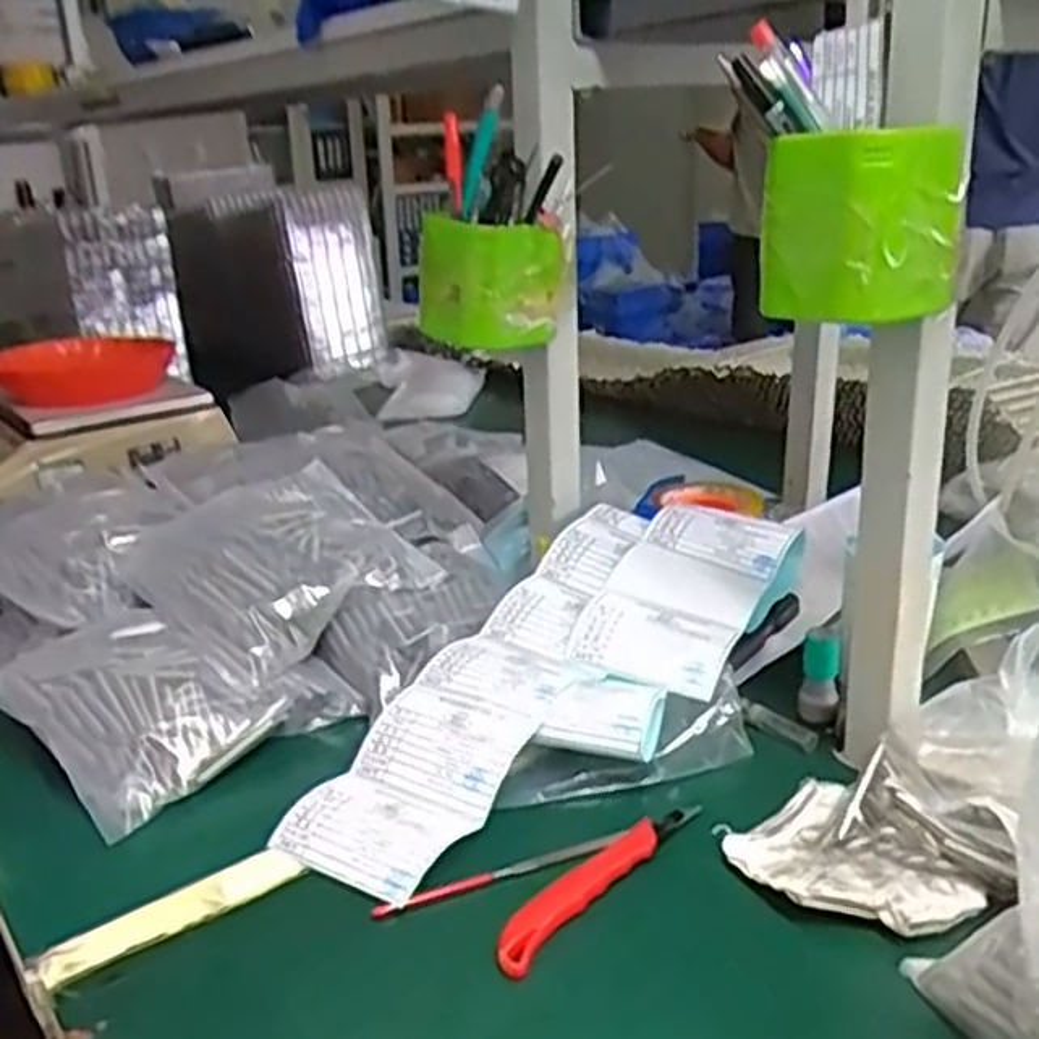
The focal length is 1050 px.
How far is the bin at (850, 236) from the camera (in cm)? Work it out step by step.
Edge pixels: (761, 224), (962, 224)
Actual size parallel to the image plane ~ 9.3 cm
Apparent size = 962 - 761 = 201 px
Distance from the camera = focal length * actual size / apparent size = 1050 * 9.3 / 201 = 48.6 cm
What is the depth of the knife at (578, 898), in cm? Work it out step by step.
Edge pixels: (508, 978), (690, 808)
Actual size parallel to the image plane ~ 12.9 cm
Apparent size = sqrt((690 - 508)**2 + (978 - 808)**2) = 249 px
Distance from the camera = focal length * actual size / apparent size = 1050 * 12.9 / 249 = 54.4 cm
